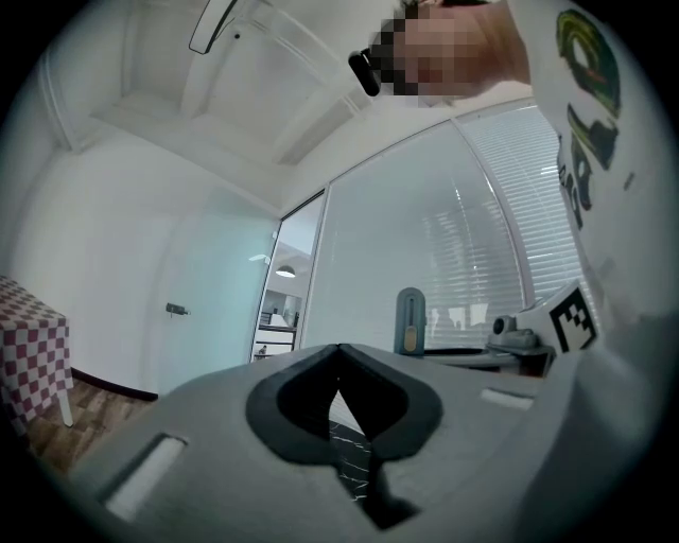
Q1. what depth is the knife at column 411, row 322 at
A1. Depth: 0.142 m.

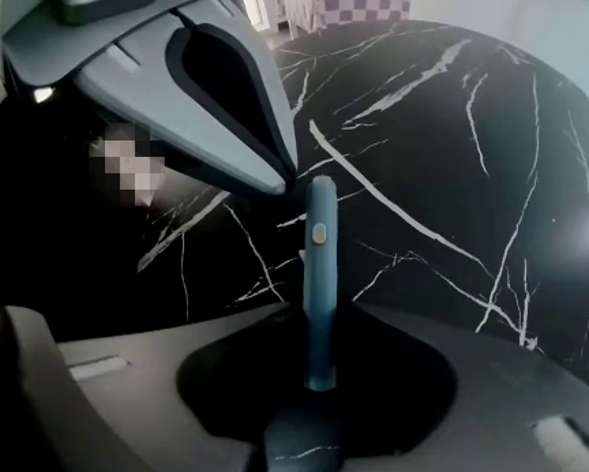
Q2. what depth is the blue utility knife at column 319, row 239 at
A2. Depth: 0.107 m.

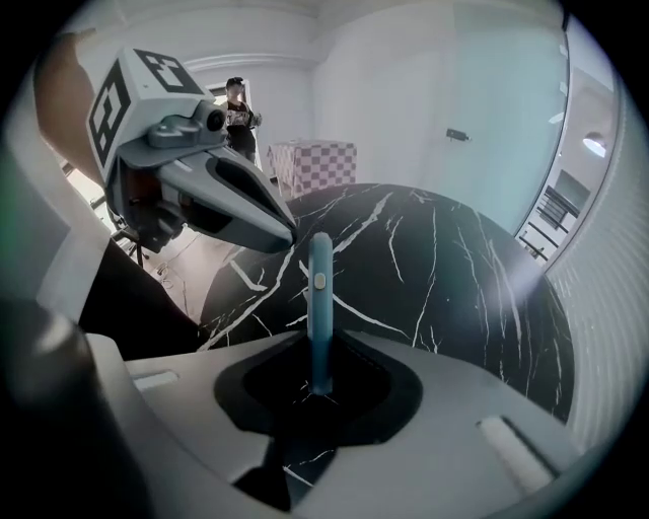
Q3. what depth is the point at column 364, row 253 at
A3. Depth: 0.263 m.

